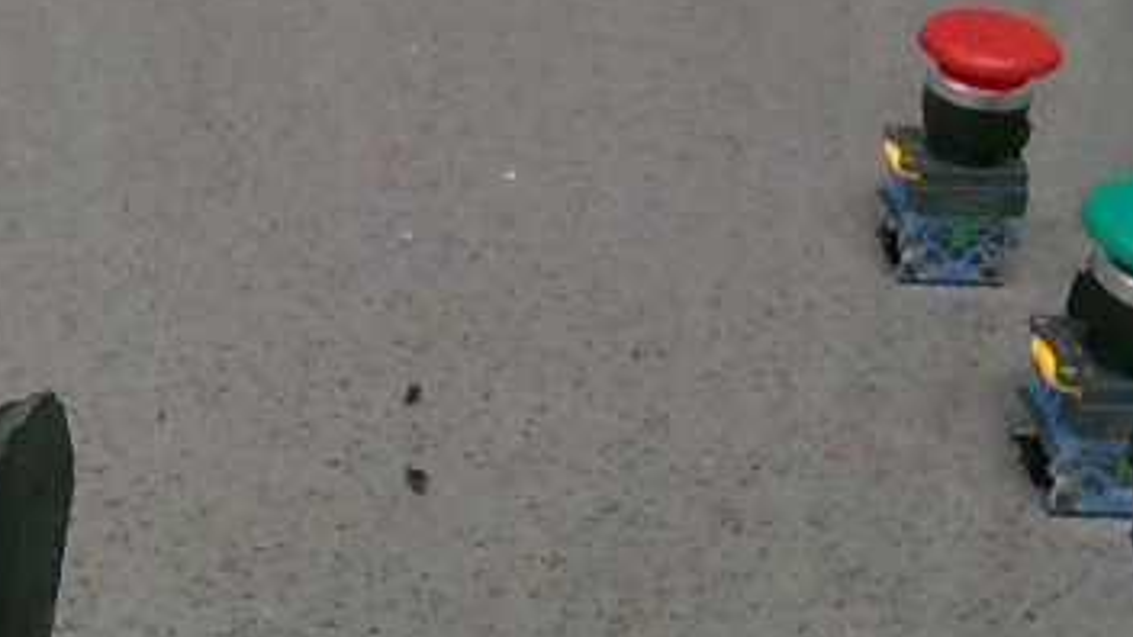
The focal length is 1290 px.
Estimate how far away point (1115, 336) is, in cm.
28.0
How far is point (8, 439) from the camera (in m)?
0.088
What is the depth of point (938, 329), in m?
0.367
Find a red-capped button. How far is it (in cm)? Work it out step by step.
Position in the image: (983, 46)
Endpoints: (921, 26), (1052, 70)
Apparent size = √((1052 − 921)² + (70 − 26)²) = 138 px
True size ≈ 3.7 cm
Depth = focal length × true size ÷ apparent size = 1290 × 3.7 ÷ 138 = 34.6 cm
